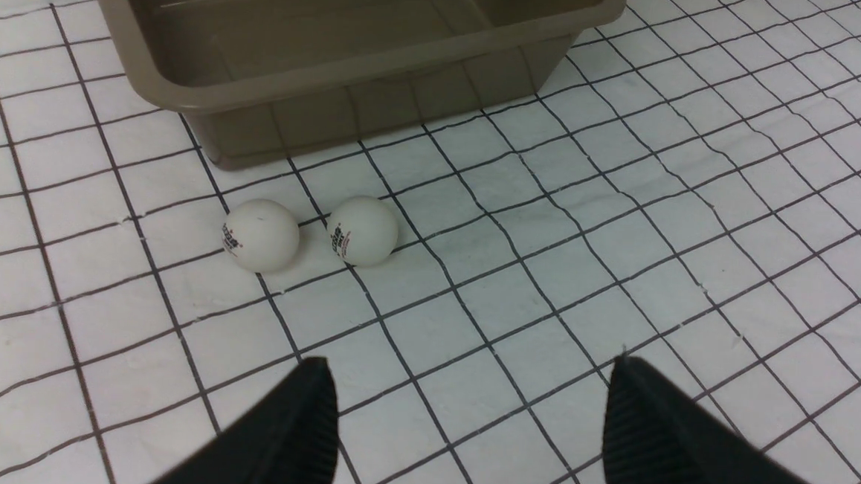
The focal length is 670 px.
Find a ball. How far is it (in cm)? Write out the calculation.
Position in the image: (262, 232)
Opposite edges: (223, 236), (299, 236)
Size in the image = 299 - 223 = 76 px
True size ≈ 3.9 cm
Distance from the camera = focal length * true size / size in the image = 670 * 3.9 / 76 = 34.4 cm
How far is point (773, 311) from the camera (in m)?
0.428
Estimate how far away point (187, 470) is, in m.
0.079
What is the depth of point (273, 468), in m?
0.081
